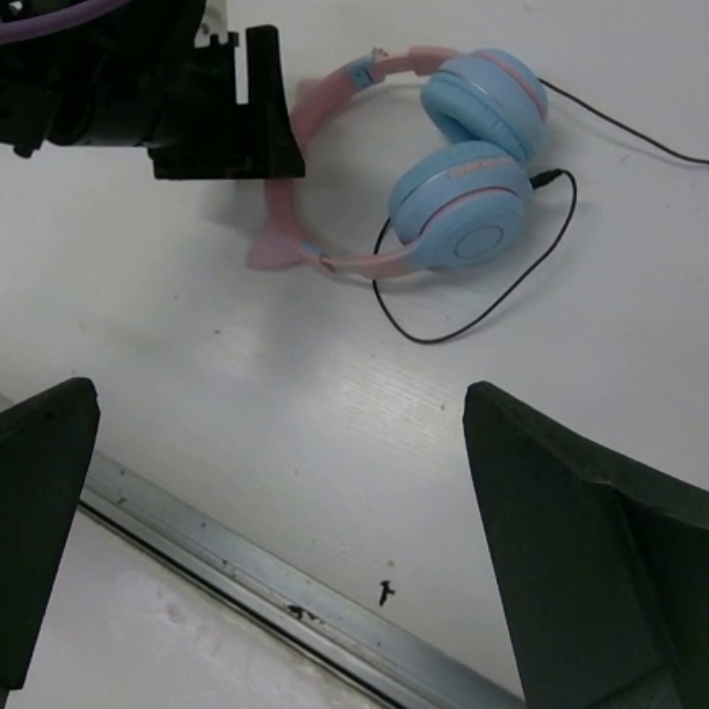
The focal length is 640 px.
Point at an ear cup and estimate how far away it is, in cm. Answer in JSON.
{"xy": [456, 203], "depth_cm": 38.6}
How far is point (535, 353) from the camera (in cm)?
41.5
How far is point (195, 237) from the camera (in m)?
0.535
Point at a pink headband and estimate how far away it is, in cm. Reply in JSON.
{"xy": [285, 244], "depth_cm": 50.3}
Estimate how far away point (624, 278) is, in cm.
41.0
